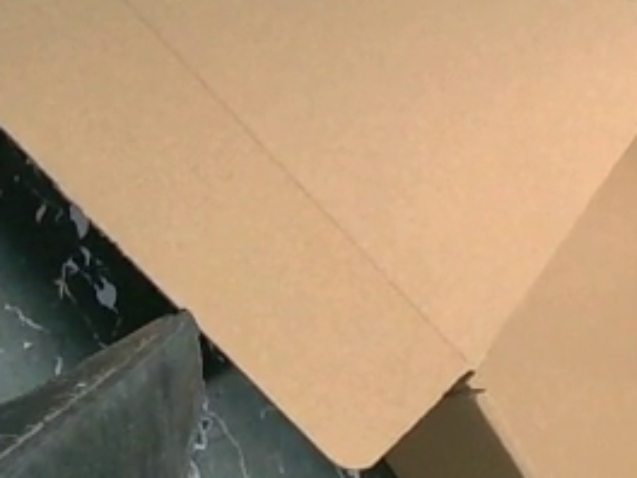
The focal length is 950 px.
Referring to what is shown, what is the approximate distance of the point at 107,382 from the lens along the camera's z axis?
0.117 metres

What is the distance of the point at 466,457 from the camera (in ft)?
0.974

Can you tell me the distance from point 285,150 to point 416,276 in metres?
0.052

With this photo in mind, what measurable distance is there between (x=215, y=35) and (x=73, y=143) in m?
0.058

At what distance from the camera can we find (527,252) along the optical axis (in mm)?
302

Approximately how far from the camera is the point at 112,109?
0.814 ft

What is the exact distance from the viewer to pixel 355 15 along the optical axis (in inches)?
11.95

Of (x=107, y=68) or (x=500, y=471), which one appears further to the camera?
(x=500, y=471)

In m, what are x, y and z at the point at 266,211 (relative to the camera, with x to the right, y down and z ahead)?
(-0.013, -0.008, 0.259)

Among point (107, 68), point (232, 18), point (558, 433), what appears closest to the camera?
point (107, 68)

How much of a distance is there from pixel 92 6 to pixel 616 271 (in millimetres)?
280

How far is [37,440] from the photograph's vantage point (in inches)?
3.86

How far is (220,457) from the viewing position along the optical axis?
0.955 feet

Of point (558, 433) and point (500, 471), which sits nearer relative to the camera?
point (500, 471)

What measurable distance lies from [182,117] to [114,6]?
35mm

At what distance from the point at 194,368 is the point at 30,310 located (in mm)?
123

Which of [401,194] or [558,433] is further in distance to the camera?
[558,433]

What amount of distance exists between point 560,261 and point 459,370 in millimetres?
155

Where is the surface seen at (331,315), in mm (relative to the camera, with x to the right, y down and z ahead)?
(4, 20, 256)

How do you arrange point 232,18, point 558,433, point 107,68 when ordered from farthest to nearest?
point 558,433
point 232,18
point 107,68

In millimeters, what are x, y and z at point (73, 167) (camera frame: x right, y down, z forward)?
(-58, -17, 236)

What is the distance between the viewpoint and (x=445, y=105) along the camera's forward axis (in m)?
0.309

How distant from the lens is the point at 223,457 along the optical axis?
292 millimetres
